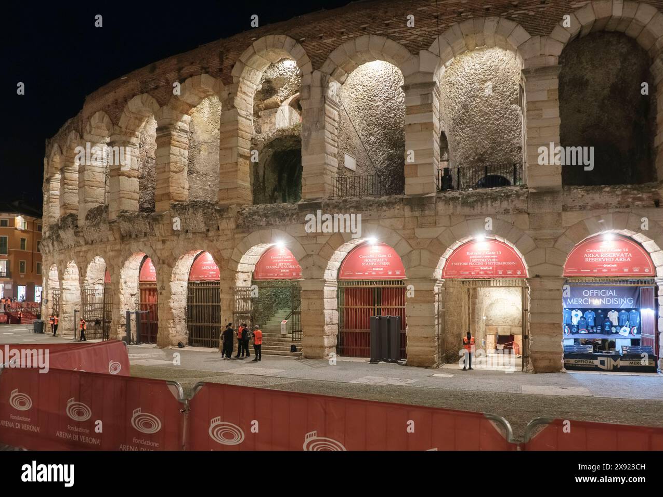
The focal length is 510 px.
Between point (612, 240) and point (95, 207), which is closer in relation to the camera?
point (612, 240)

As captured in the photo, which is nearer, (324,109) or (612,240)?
(612,240)

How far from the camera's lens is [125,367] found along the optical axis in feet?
32.6

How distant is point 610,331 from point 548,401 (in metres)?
5.97

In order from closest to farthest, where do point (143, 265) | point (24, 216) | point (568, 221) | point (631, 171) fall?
point (568, 221), point (631, 171), point (143, 265), point (24, 216)

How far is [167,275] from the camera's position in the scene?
19414mm

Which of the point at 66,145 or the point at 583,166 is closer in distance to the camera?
the point at 583,166

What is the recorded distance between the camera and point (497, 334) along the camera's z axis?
1984 centimetres

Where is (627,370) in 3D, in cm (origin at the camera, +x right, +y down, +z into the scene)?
(810, 335, 1380)

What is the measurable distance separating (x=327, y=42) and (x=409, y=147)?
179 inches

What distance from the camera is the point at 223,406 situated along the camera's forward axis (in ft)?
19.3

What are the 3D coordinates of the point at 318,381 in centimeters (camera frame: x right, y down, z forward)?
(-32, 328, 1244)

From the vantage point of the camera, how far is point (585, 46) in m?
15.8

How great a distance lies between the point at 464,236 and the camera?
1449cm

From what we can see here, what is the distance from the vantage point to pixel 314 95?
53.9 ft

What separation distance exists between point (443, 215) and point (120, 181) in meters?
13.7

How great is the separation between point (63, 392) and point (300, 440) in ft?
11.8

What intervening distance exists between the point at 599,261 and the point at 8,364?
544 inches

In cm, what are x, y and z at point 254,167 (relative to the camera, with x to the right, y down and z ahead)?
(-345, -364, 2264)

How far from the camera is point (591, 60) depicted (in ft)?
52.6

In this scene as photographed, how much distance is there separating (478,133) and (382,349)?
31.0 feet

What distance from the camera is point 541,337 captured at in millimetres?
13628

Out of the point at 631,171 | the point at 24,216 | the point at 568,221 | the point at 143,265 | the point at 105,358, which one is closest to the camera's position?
the point at 105,358
